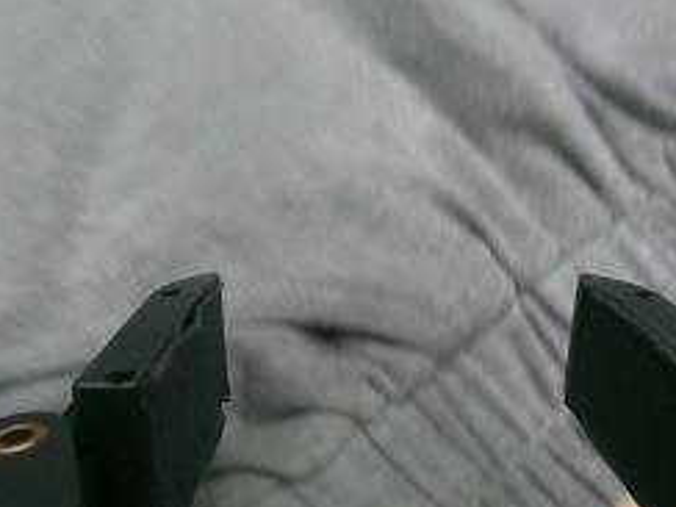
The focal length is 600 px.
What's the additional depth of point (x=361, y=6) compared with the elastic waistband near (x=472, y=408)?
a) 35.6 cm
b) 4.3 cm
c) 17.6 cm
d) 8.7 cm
d) 8.7 cm
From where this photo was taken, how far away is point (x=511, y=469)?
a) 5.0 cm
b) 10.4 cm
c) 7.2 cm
b) 10.4 cm
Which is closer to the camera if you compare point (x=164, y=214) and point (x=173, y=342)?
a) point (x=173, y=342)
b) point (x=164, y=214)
a) point (x=173, y=342)
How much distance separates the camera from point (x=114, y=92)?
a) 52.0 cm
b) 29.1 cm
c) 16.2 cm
c) 16.2 cm
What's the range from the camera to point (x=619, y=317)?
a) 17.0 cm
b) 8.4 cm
b) 8.4 cm
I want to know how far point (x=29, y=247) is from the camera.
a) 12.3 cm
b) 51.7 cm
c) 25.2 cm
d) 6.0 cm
a) 12.3 cm
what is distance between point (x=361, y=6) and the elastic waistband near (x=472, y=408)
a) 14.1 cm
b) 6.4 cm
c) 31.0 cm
a) 14.1 cm
